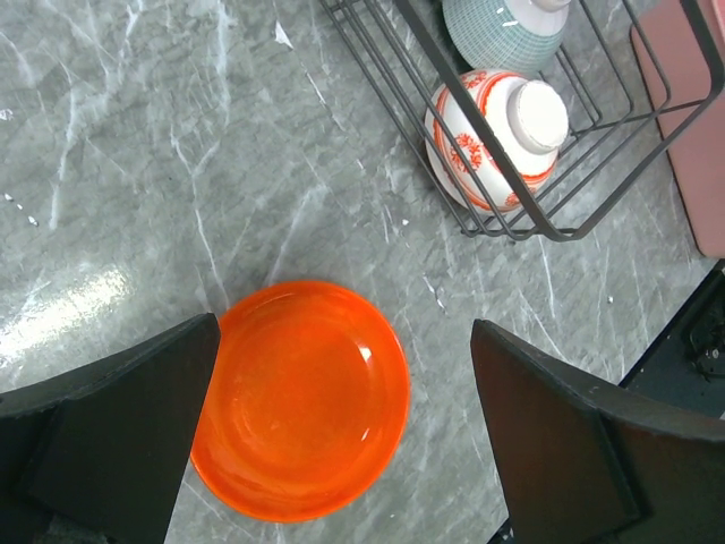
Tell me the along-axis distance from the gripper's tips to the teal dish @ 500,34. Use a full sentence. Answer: Along the tool axis, the teal dish @ 500,34 sits beyond the tool tip by 26.9 cm.
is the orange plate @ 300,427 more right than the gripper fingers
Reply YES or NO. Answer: NO.
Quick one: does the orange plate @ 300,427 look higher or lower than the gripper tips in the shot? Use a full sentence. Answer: In the shot, the orange plate @ 300,427 appears lower than the gripper tips.
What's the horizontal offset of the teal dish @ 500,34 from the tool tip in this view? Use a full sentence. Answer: With respect to the gripper tips, the lateral displacement of the teal dish @ 500,34 is 10.7 cm right.
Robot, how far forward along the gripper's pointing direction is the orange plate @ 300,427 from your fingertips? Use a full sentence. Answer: The gripper's remaining advance to be level with the orange plate @ 300,427 is 2.6 cm.
